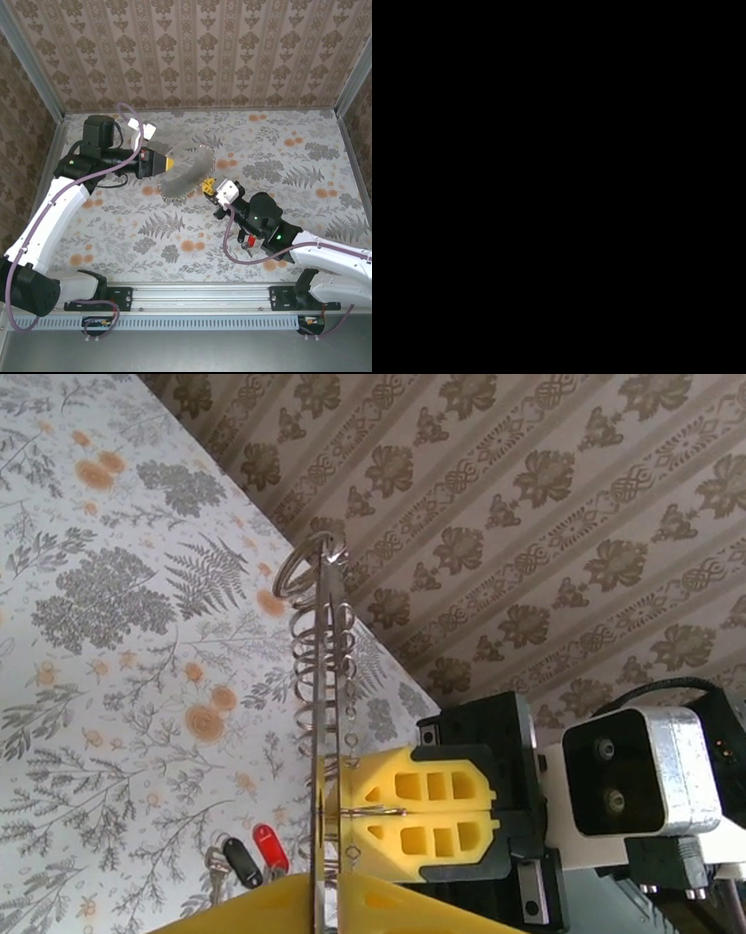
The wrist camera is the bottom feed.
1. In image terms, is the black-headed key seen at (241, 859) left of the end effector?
yes
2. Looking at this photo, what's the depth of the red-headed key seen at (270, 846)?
47.7 centimetres
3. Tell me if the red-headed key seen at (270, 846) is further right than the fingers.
no
